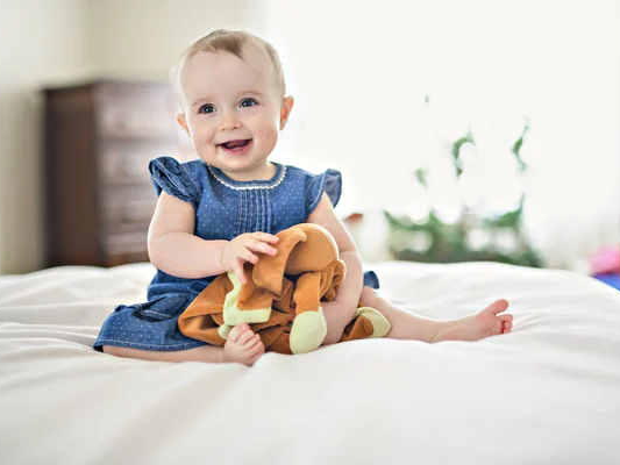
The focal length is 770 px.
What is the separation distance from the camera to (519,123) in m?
4.23

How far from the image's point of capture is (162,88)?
14.3ft

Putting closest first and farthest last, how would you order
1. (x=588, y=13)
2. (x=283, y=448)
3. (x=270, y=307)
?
(x=283, y=448), (x=270, y=307), (x=588, y=13)

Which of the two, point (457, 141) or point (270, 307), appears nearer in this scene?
point (270, 307)

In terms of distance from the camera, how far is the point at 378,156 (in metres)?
4.48

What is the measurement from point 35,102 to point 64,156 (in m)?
0.43

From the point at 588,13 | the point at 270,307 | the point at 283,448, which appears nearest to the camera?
the point at 283,448

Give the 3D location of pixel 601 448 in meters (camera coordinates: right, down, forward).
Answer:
(0.28, 0.21, 0.74)

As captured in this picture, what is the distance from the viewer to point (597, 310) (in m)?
1.28

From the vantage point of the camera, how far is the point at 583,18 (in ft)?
13.5

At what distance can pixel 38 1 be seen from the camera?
180 inches

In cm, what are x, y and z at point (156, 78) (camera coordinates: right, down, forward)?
(-93, -94, 469)

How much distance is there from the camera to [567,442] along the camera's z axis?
0.75m

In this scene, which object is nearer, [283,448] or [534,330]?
[283,448]

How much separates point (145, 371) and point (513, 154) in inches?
140

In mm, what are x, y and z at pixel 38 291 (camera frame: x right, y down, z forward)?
(-556, 120, 1584)

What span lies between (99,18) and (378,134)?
202 centimetres

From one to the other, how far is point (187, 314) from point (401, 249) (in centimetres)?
315

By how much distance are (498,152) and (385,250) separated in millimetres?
834

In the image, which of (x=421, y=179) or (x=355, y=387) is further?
(x=421, y=179)

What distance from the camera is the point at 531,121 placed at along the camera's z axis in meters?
4.22

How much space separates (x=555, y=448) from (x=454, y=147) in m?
3.69

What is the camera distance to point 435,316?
55.4 inches
